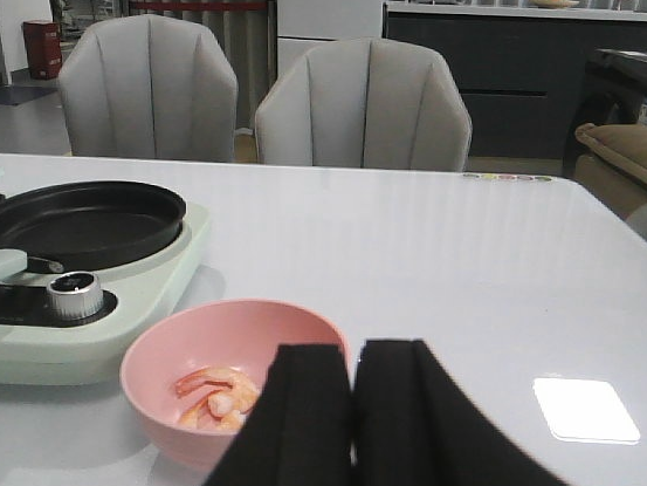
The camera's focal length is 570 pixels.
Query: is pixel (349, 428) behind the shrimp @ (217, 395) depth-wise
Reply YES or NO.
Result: NO
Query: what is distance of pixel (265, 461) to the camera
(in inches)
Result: roughly 3.0 inches
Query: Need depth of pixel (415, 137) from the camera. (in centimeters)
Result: roughly 131.0 centimeters
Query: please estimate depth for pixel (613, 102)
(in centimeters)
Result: roughly 191.0 centimeters
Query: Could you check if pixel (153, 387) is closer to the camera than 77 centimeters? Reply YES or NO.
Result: YES
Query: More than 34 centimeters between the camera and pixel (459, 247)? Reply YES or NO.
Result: YES
